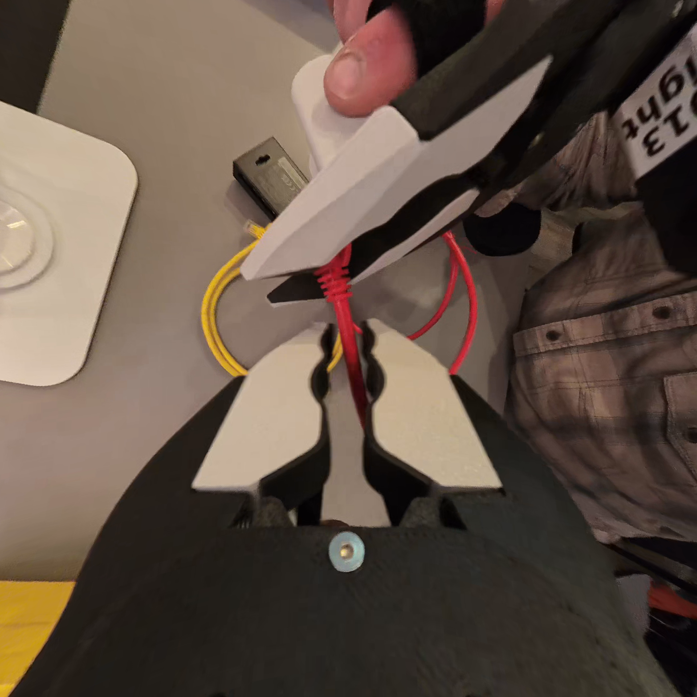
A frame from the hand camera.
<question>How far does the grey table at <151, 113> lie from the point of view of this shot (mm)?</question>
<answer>283 millimeters.</answer>
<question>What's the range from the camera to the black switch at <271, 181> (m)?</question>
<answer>0.294 meters.</answer>
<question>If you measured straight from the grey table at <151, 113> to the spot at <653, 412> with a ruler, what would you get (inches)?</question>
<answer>21.7 inches.</answer>
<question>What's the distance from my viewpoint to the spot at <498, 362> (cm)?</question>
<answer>41.5 centimeters.</answer>
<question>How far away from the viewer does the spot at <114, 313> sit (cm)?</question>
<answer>27.4 centimeters.</answer>
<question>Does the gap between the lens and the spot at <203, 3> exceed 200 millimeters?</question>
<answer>Yes.</answer>
